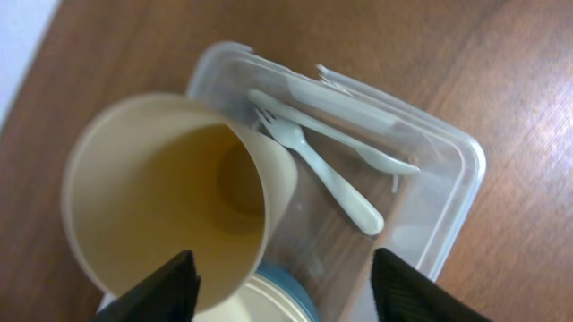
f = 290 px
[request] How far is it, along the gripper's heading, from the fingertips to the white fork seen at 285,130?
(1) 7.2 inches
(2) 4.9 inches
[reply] (1) 7.2 inches
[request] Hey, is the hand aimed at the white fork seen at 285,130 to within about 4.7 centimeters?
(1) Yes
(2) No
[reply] (1) Yes
